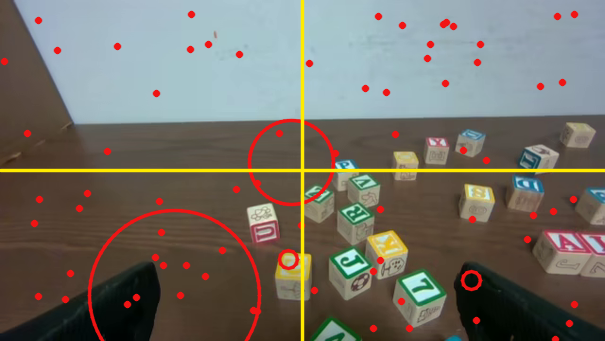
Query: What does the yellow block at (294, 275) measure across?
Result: 1.2 inches
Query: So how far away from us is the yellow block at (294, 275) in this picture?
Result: 10.6 inches
